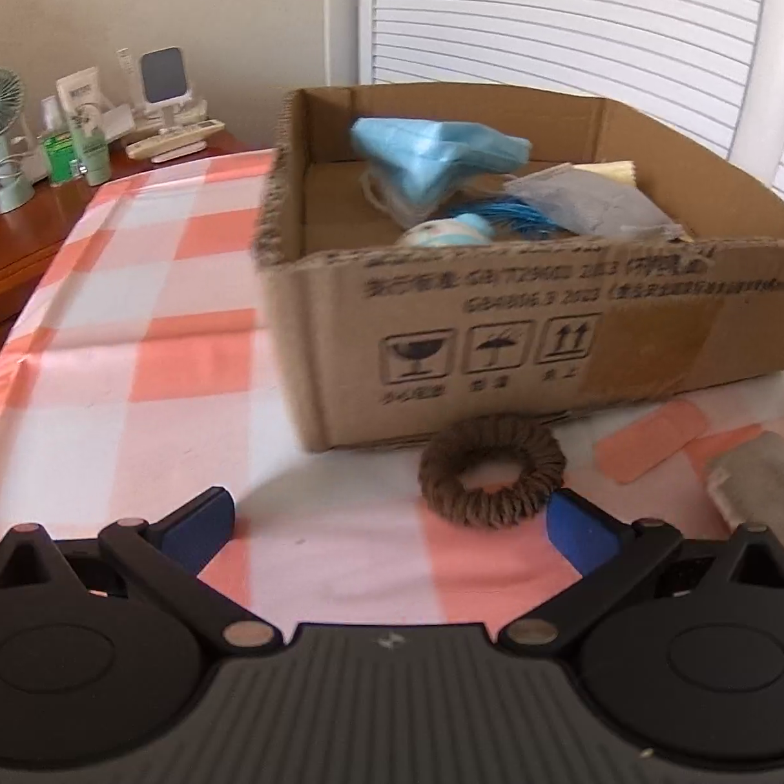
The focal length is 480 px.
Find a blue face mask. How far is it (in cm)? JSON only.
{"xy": [419, 158], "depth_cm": 20.6}
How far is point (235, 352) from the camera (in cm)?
20.0
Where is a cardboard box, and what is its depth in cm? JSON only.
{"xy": [390, 342], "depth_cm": 12.8}
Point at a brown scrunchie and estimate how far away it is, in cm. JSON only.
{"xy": [465, 444], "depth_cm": 15.6}
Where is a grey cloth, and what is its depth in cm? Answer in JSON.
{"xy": [763, 482], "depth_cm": 12.4}
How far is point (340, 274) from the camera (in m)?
0.11
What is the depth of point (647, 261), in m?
0.12
